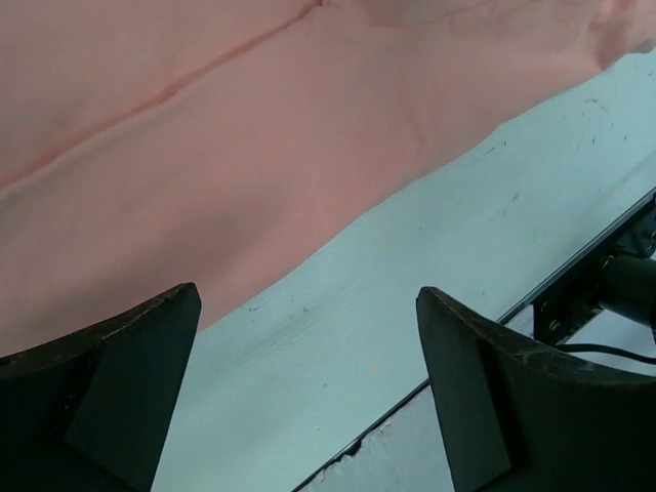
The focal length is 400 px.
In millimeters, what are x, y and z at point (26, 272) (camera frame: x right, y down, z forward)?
(-121, 9, 164)

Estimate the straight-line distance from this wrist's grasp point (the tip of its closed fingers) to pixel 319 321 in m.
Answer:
0.110

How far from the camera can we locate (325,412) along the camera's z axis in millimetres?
287

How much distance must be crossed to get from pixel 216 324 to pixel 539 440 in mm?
180

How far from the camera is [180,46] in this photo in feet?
0.547

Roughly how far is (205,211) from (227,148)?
3.2 cm

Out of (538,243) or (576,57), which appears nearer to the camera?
(576,57)

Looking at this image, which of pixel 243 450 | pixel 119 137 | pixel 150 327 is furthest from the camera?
pixel 243 450

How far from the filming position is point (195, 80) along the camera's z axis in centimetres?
17.3

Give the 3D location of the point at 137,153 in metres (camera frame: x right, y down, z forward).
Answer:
(-0.078, -0.041, 0.171)

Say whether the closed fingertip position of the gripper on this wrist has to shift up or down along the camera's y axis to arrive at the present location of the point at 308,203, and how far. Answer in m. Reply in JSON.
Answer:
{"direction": "up", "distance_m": 0.042}

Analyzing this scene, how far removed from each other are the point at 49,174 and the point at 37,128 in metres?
0.018

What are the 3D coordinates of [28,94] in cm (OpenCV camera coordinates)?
(-10.8, -5.8, 14.8)

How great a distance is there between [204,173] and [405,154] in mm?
121

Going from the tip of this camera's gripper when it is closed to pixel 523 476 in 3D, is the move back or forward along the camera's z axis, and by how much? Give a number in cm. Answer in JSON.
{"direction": "back", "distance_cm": 7.4}

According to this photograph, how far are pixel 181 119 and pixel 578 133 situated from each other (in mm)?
316

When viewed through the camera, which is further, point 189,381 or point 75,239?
point 189,381

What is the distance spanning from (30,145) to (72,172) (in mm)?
17

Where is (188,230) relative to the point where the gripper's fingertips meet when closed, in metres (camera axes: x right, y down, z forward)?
(-0.057, -0.026, 0.041)

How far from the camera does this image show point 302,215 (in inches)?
8.66

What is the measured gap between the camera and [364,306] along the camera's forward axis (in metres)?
0.271

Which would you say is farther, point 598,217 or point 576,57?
point 598,217

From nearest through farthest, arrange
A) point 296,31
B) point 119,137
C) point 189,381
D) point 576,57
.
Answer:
point 119,137 < point 296,31 < point 189,381 < point 576,57

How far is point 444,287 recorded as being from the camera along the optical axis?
12.08 inches

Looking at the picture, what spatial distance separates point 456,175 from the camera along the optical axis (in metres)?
0.273

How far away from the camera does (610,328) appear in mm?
503

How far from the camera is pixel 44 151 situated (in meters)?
0.155
